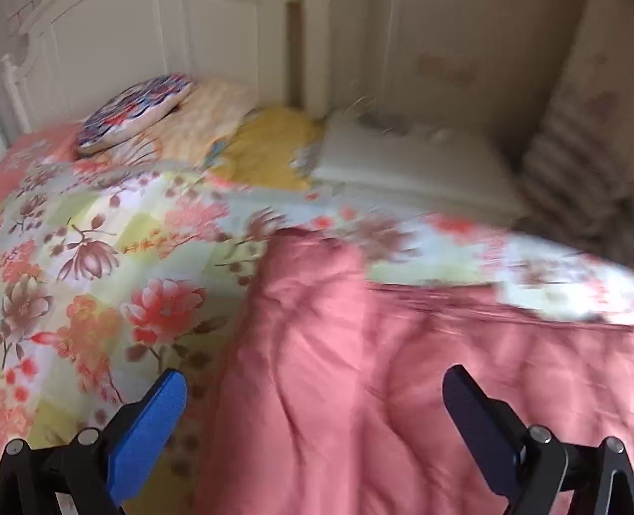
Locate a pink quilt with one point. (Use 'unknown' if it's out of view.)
416,405
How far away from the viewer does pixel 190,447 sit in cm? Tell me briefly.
I'd estimate 18.1 cm.
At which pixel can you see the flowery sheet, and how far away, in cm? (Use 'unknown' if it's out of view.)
80,295, 23.0 cm
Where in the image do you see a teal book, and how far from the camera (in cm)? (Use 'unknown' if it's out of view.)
unknown
